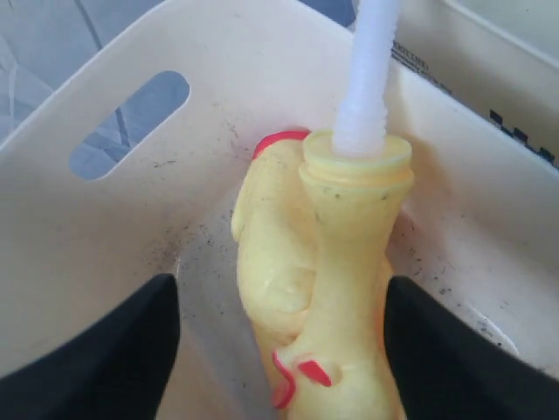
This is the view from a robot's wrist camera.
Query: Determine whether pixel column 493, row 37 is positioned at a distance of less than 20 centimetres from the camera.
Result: yep
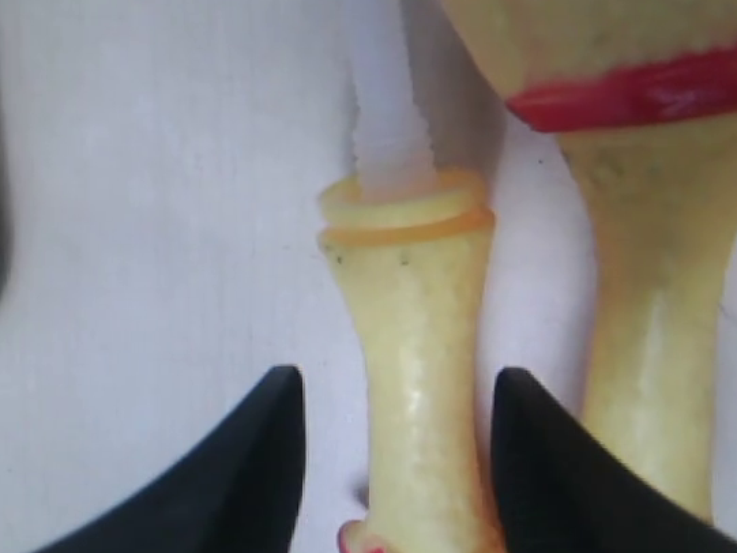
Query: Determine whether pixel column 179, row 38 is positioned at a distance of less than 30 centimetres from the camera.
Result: yep
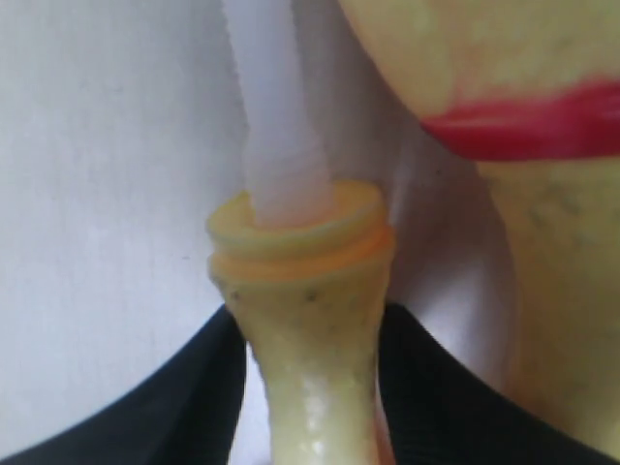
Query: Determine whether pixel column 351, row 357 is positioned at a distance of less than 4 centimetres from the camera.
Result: nope
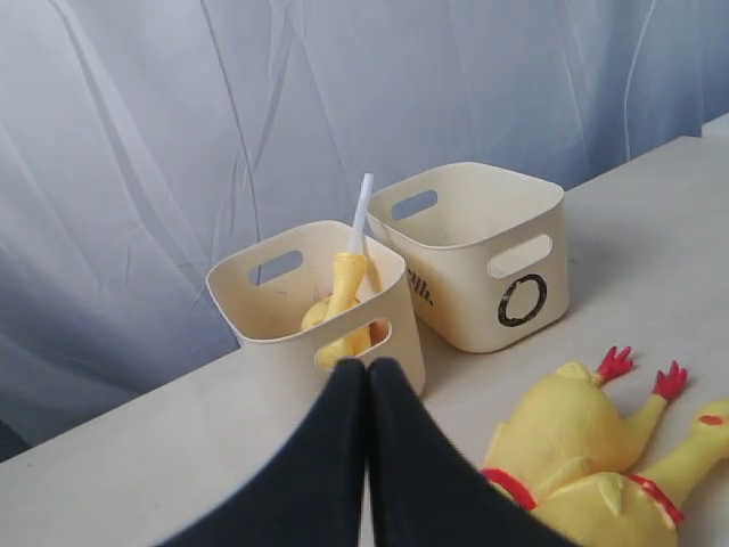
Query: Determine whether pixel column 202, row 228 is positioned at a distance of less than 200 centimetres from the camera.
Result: yep
